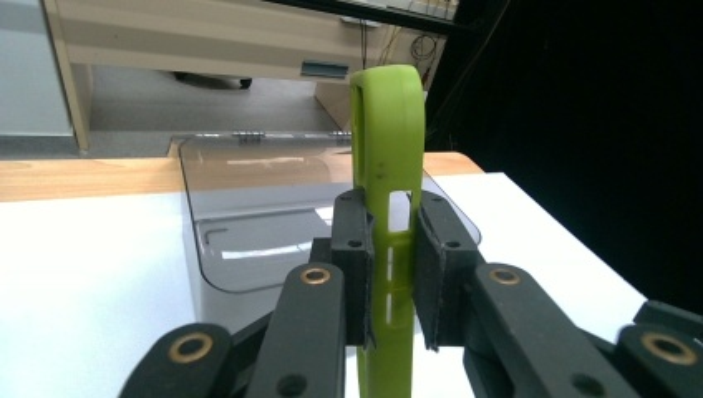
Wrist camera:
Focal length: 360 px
Prompt: Estimate how far from the lens the green case at x=388, y=208 is.
A. 197 mm
B. 422 mm
C. 92 mm
D. 43 mm
Response: C.

Prompt: Which sits in front relative to the camera, the box at x=249, y=232 or the surface at x=116, y=30?
A. the surface at x=116, y=30
B. the box at x=249, y=232
Response: B.

Prompt: What is the direct line distance between the green case at x=388, y=208 and the box at x=249, y=232?
A. 452 mm
B. 662 mm
C. 308 mm
Response: C.

Prompt: For this image, determine the depth of the surface at x=416, y=52.
A. 2795 mm
B. 1648 mm
C. 4741 mm
D. 972 mm
Response: B.

Prompt: What's the distance to the surface at x=294, y=45 from the camera position?
A. 305 mm
B. 1388 mm
C. 506 mm
D. 838 mm
Response: B.

Prompt: How far back from the lens is the surface at x=403, y=188?
A. 194 mm
B. 882 mm
C. 413 mm
D. 91 mm
Response: D.

Prompt: Compute the depth of the surface at x=133, y=53 in camera coordinates.
A. 1196 mm
B. 2125 mm
Response: A.

Prompt: how much further back is the surface at x=309, y=20 compared to the surface at x=92, y=261
A. 516 mm
B. 1036 mm
Response: B.

